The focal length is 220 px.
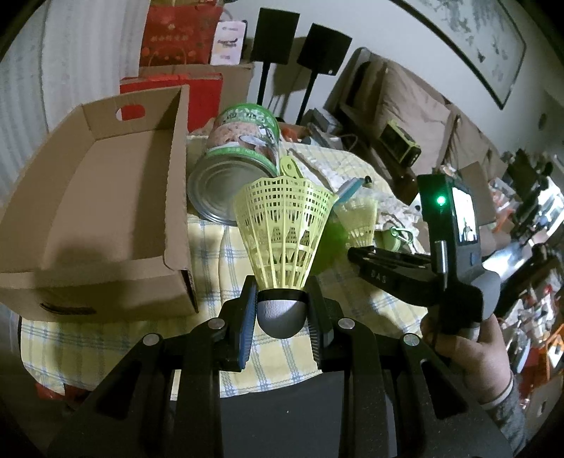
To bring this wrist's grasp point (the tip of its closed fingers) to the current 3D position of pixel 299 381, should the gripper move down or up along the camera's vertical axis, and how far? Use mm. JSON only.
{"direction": "down", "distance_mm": 102}

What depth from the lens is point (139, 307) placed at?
13.1cm

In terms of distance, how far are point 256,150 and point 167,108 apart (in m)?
0.264

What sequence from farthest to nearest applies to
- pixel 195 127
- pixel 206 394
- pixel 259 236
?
pixel 195 127, pixel 259 236, pixel 206 394

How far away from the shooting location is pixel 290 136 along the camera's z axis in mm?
750

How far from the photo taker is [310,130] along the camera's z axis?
786mm

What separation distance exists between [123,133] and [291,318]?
1.464 feet

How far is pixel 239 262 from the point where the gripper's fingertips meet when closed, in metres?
0.104

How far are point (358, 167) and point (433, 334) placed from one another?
0.374 metres

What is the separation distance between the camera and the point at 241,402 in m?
0.135

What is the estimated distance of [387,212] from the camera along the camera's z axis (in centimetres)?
29.8

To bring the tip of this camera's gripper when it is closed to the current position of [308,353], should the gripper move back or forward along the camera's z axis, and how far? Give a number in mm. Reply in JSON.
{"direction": "forward", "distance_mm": 47}

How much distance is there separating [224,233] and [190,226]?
41 mm

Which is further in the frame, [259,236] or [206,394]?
[259,236]

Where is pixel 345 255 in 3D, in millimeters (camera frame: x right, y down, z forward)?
(84, 37, 269)

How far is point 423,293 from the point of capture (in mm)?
127

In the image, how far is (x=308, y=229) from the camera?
11.4cm

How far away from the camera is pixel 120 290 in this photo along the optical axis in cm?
10.4

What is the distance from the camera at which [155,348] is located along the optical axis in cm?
6.0

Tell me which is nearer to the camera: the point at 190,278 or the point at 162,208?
the point at 190,278

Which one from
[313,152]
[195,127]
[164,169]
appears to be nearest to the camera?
[164,169]

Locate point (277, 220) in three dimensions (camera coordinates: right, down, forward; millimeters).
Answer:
(-1, -4, 112)

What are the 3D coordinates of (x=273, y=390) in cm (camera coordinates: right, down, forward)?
(-0.5, 14.0, 14.8)

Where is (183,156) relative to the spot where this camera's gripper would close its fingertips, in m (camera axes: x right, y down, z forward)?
(-0.083, -0.096, 0.039)

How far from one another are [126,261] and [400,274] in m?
0.186

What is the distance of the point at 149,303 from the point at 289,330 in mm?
102

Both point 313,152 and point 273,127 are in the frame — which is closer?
point 273,127
